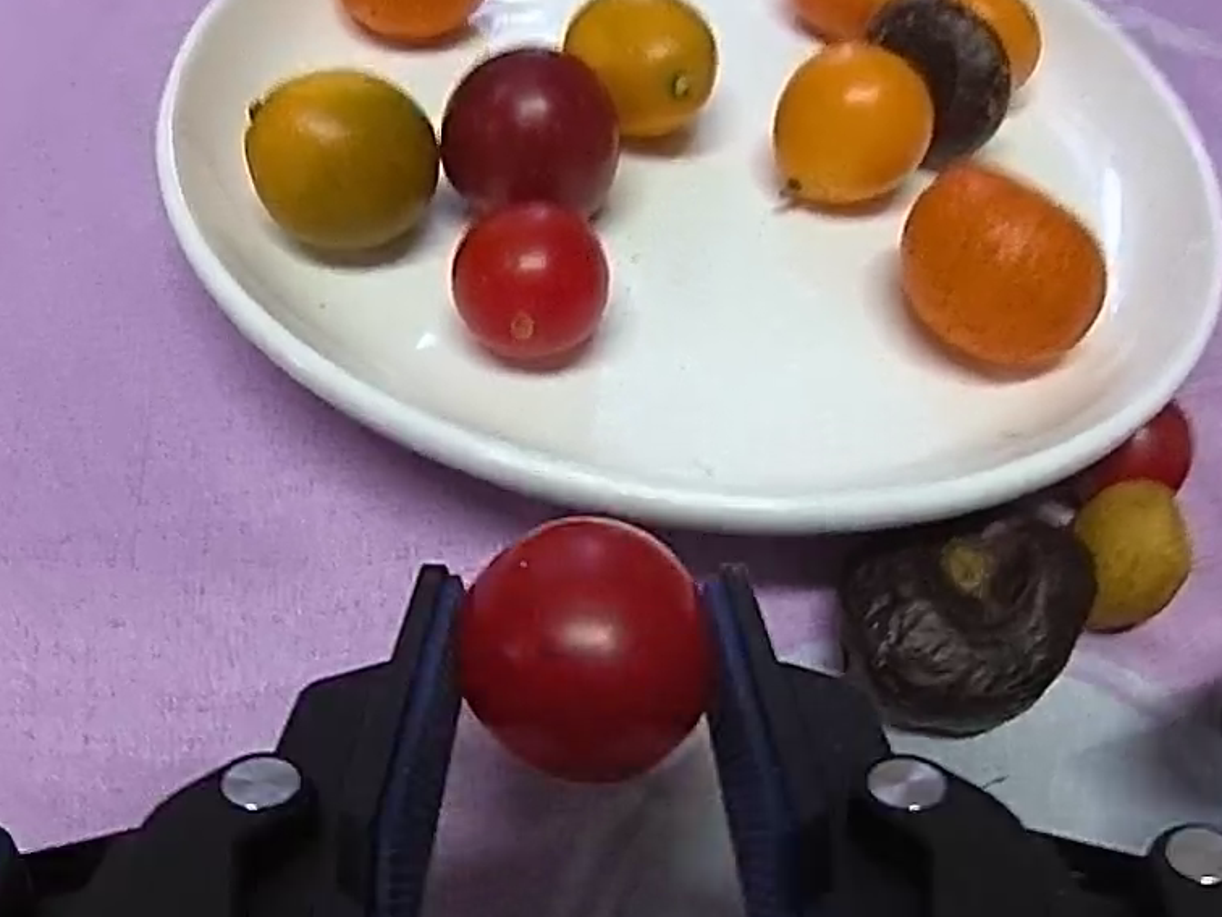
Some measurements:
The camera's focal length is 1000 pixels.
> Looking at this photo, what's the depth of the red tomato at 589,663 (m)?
0.103
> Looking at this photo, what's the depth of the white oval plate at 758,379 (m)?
0.195
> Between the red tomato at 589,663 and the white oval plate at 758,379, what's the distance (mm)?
103
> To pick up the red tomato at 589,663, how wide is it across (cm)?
3.0
